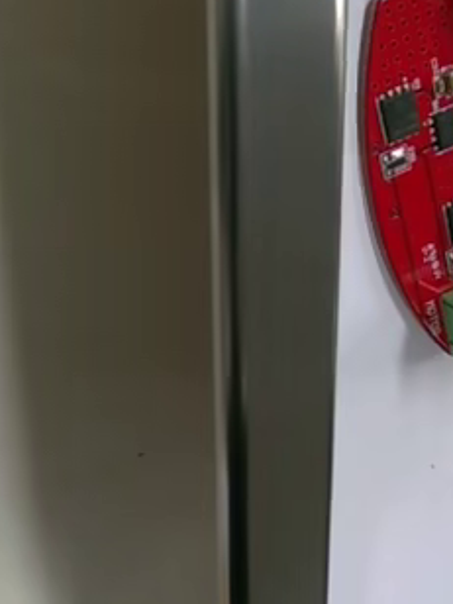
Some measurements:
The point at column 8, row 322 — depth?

Depth: 10.7 centimeters.

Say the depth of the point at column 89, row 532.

About 12.1 centimeters from the camera.

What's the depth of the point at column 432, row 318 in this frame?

About 13.9 centimeters from the camera.

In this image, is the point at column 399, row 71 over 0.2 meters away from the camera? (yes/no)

no

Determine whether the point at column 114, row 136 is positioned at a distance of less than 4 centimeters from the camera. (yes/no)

no

